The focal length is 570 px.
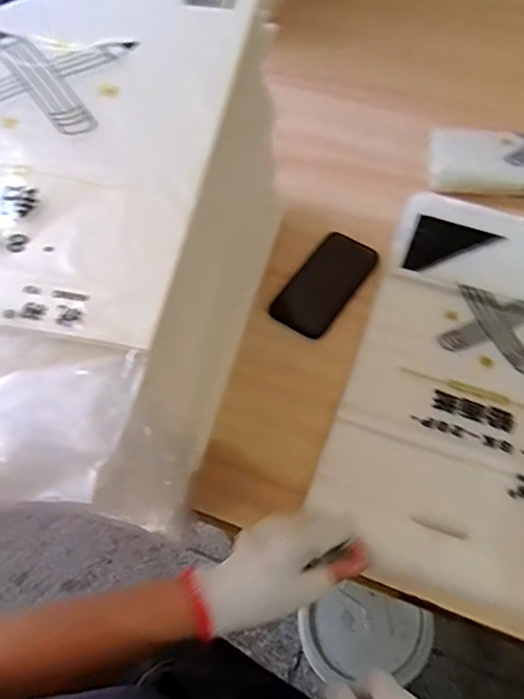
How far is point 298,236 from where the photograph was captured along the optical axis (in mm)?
743

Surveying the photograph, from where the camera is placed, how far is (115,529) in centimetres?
135.3

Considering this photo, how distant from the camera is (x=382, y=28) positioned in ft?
3.23

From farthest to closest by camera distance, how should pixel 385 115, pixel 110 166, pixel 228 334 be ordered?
pixel 385 115 > pixel 228 334 > pixel 110 166

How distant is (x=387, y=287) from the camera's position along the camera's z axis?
689mm

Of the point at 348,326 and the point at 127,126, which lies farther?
the point at 348,326

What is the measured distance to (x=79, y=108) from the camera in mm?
421

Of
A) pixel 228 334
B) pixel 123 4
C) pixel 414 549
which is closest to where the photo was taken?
pixel 123 4

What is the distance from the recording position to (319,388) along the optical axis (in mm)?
638

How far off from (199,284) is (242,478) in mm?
216

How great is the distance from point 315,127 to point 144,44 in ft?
1.50

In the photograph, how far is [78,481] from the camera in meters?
0.31

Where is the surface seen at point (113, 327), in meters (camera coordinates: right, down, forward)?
(-0.085, -0.012, 0.339)

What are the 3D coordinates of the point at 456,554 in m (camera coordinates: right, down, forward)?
(0.191, 0.201, 0.543)

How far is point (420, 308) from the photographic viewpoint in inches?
26.50

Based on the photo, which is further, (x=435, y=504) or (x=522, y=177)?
(x=522, y=177)

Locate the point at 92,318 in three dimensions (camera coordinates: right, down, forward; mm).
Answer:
(-98, -17, 342)

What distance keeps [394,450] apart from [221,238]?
282 millimetres

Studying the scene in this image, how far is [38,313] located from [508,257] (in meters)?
0.56

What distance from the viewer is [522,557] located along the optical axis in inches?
20.92

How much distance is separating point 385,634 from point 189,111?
959mm

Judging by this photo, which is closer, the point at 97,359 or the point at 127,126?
the point at 97,359

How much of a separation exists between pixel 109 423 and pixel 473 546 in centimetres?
39.7
